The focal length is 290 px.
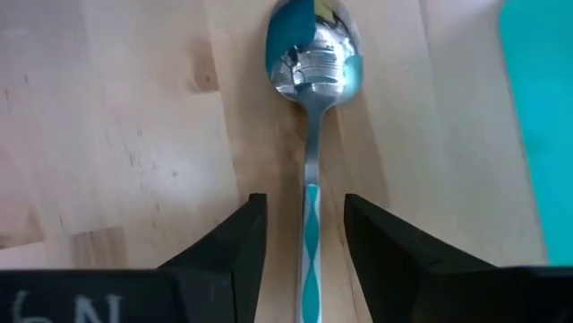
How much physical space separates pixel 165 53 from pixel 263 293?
0.103 metres

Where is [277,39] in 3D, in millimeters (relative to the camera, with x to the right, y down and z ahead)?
(-3, -46, 112)

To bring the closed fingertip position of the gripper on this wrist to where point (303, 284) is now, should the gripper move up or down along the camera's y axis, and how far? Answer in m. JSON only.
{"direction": "down", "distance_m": 0.028}

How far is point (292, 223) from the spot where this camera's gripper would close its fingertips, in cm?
1.3

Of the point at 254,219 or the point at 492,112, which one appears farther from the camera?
the point at 492,112

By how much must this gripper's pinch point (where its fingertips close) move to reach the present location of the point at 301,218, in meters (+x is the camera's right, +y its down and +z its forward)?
(-0.004, 0.004, 0.003)

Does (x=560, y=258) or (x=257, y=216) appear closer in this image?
(x=257, y=216)

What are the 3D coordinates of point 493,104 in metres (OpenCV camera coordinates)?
(0.095, -0.026, 0.131)

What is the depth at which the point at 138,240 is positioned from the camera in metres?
0.110

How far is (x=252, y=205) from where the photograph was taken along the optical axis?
0.306 feet

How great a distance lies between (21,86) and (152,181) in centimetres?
5.9

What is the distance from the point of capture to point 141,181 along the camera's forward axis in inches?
4.39

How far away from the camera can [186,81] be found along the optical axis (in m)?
0.115

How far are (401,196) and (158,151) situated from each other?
0.332 feet

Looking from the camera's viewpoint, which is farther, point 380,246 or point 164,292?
point 380,246

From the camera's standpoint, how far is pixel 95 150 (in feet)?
0.360

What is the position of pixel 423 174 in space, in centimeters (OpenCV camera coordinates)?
(6.0, 0.6, 12.6)

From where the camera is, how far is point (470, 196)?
0.128 m

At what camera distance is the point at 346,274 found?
120 millimetres

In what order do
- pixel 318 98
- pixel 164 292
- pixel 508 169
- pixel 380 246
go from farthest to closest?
pixel 508 169 > pixel 318 98 > pixel 380 246 > pixel 164 292

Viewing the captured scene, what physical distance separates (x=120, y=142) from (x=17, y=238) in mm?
50

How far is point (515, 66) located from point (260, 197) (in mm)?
116

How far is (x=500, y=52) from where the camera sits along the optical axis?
132 mm

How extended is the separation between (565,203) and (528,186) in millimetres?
23

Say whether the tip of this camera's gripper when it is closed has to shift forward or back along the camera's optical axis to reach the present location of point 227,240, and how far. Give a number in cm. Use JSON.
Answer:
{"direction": "back", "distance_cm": 4.0}

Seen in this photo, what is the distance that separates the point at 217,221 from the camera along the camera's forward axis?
0.375ft

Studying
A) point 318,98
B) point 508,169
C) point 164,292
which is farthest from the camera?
point 508,169
